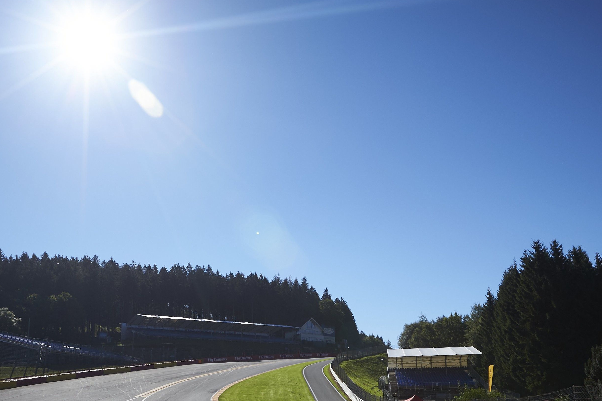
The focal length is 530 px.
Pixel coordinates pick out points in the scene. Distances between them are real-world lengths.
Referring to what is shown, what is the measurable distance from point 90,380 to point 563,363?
4353cm

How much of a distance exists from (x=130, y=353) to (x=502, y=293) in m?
48.8

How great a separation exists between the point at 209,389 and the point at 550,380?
30586 mm

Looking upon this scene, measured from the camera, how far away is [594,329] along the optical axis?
153 ft

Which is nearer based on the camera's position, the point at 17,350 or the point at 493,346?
the point at 493,346

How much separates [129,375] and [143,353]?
692 inches

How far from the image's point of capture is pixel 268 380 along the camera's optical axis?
5516 cm

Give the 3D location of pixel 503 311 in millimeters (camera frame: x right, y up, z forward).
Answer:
(20953, -11954, 53985)

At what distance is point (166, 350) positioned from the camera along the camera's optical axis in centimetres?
7300

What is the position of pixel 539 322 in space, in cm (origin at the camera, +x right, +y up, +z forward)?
(2193, -1152, 4769)

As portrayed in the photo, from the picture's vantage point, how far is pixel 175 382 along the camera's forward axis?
164ft

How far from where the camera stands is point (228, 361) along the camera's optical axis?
7560 cm

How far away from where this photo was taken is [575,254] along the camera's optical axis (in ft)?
181

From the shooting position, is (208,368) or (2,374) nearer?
(2,374)

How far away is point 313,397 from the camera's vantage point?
158 ft

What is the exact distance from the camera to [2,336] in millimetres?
72485

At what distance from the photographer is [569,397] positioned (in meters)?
20.2

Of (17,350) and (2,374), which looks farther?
(17,350)

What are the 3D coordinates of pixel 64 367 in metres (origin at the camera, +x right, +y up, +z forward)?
(-28.24, -20.30, 61.42)

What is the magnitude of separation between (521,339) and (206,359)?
4467 centimetres

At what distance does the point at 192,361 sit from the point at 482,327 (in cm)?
4053
